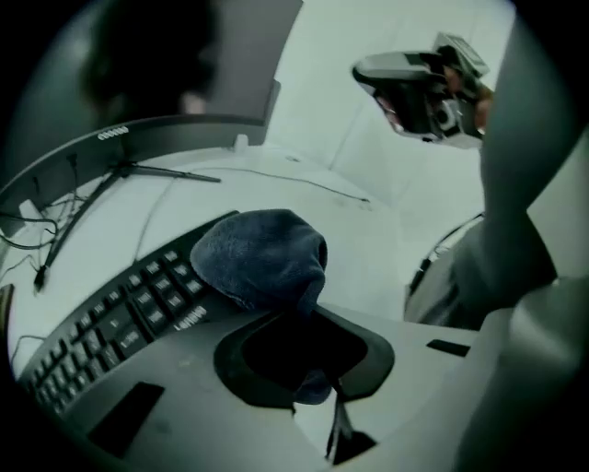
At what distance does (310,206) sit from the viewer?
0.28 metres

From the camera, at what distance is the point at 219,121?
0.20 metres

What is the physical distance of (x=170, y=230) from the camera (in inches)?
5.42

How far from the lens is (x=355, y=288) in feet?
0.55

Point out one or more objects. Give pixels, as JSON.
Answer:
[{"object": "bunched dark blue cloth", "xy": [262, 256]}]

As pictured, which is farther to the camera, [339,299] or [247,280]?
[339,299]

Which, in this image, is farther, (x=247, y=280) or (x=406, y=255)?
(x=406, y=255)

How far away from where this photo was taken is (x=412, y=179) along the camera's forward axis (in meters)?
0.42

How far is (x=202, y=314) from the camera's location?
0.283ft

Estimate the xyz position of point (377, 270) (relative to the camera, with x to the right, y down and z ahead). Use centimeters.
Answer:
(13.6, 5.9, 20.8)

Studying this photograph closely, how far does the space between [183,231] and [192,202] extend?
0.208 feet

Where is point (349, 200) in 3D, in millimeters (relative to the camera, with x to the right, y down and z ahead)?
(154, -100, 382)

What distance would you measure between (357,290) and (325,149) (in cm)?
58.9

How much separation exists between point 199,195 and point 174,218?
0.207 ft

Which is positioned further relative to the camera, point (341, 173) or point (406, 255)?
point (341, 173)

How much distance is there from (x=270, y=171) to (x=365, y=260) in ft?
1.01

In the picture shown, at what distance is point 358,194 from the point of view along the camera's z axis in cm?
45.3

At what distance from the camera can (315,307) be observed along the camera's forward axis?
8.9 centimetres
